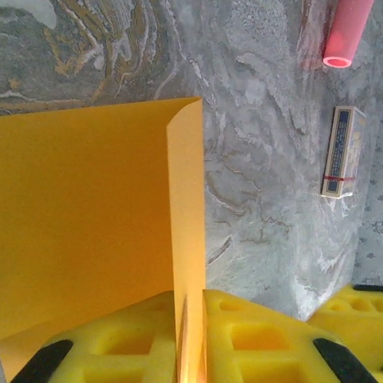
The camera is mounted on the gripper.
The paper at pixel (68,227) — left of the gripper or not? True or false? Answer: true
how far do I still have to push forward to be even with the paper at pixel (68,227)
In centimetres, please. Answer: Approx. 0.9 centimetres.
